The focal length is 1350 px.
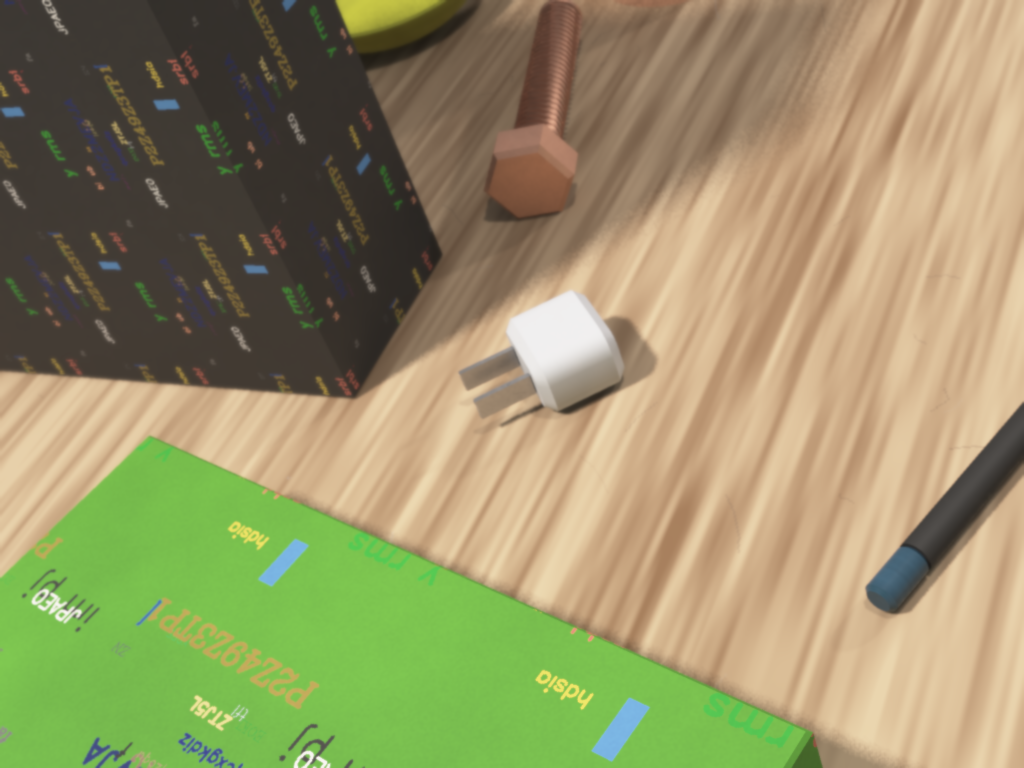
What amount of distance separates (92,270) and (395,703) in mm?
188

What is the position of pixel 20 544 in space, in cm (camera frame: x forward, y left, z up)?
(37.5, 13.6, -4.4)

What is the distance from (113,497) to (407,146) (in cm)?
19.8

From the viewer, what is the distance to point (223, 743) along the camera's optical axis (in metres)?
0.252

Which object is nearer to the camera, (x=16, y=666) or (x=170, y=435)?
(x=16, y=666)

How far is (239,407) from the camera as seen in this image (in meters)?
0.390

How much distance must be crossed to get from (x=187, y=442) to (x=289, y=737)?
155 mm

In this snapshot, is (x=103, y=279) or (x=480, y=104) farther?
(x=480, y=104)

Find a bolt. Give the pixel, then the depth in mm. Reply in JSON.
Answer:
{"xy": [536, 137], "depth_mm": 400}

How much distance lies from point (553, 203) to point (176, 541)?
6.60 inches

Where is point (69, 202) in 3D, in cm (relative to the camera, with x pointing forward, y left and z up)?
(36.1, 11.8, 4.8)

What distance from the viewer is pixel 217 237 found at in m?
0.348

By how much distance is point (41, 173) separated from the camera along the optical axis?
14.02 inches

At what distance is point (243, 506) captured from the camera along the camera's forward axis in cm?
29.8

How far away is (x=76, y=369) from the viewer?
0.422m

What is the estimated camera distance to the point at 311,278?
35.6 centimetres

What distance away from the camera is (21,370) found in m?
0.436

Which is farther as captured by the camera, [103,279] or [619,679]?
[103,279]
